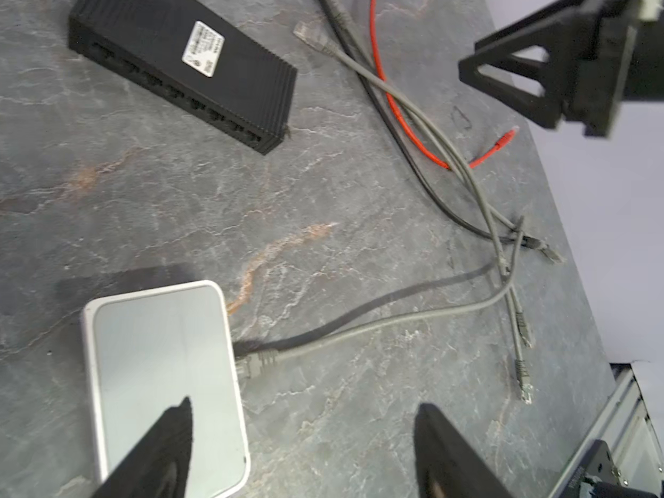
**Question:** From the gripper's fingertips, which is farther away: the white switch at (160, 378) or the black switch at (137, 18)?
**Answer:** the black switch

**Question:** Horizontally, does moving the gripper right lead toward the grey plug? Write 1 for yes and 0 for no.
**Answer:** 0

**Question:** To get to the grey plug, does the black switch at (137, 18) need to travel up or down in the frame?
**Answer:** down

